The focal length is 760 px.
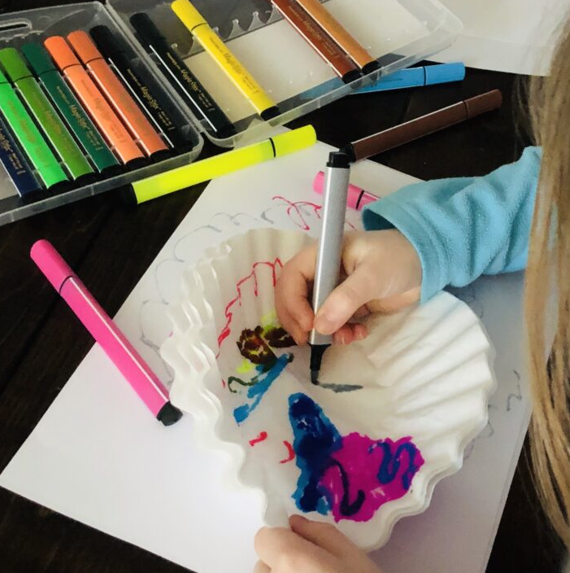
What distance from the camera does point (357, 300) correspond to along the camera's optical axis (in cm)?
44

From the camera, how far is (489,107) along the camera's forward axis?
22.9 inches

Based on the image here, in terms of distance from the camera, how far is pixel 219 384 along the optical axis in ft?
1.33

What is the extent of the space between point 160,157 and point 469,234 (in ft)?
0.69

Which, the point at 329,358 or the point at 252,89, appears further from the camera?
the point at 252,89

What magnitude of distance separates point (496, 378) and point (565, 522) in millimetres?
90

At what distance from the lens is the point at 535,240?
37 centimetres

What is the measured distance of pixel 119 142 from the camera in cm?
51

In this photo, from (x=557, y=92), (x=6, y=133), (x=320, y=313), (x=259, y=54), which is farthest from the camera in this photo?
(x=259, y=54)

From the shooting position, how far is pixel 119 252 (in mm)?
484

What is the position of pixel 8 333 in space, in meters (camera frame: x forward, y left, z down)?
(0.44, 0.16, 0.03)

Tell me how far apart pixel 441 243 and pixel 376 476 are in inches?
6.0

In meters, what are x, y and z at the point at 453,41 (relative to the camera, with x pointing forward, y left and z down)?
(0.61, -0.13, -0.20)

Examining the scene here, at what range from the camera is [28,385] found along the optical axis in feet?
1.38

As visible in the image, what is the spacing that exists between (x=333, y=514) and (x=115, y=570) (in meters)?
0.11

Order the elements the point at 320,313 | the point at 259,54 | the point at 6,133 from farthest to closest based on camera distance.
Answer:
1. the point at 259,54
2. the point at 6,133
3. the point at 320,313

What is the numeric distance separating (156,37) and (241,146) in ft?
0.39

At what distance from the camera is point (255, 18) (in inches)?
24.5

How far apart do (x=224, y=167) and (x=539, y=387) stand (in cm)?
26

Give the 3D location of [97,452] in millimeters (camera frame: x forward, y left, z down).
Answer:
(399, 100, 88)

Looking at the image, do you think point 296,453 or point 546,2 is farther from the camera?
point 546,2

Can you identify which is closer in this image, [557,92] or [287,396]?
[557,92]

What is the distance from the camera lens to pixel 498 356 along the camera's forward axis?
0.46m
